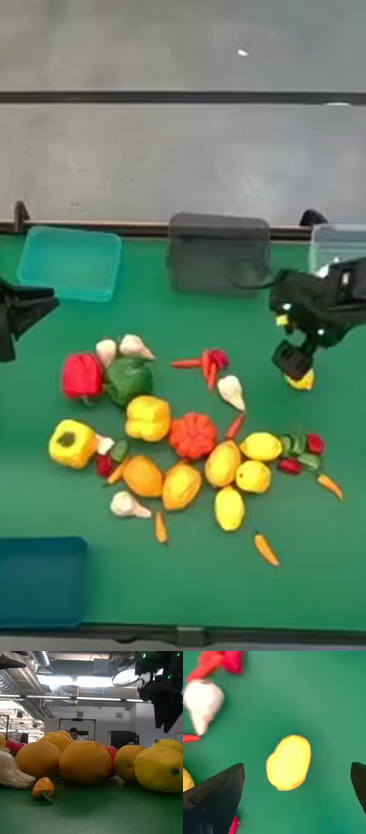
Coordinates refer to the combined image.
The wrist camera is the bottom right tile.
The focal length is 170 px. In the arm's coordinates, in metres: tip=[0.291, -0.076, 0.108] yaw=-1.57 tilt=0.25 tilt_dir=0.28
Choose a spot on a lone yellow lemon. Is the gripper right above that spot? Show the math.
Lone yellow lemon: at (289, 762)
Where the gripper would land: (294, 748)
Offset right in the image ≈ -0.006 m
Offset up in the image ≈ -0.017 m
Image right, in the arm's axes = (cos(yaw), sin(yaw)) = (cos(-1.57), sin(-1.57)) = (0.001, -1.000)
Image up, in the arm's axes = (-sin(yaw), cos(yaw)) = (1.000, 0.001)
Move = offset right × image right + offset up × image up = -0.006 × (0.001, -1.000) + (-0.017) × (1.000, 0.001) = (-0.017, 0.006) m
Target = tip + move = (0.291, -0.076) + (-0.017, 0.006) = (0.274, -0.070) m
Length of the move = √((-0.017)² + 0.006²) = 0.018 m
Lined up (within 0.02 m)? 0.018 < 0.02, so yes
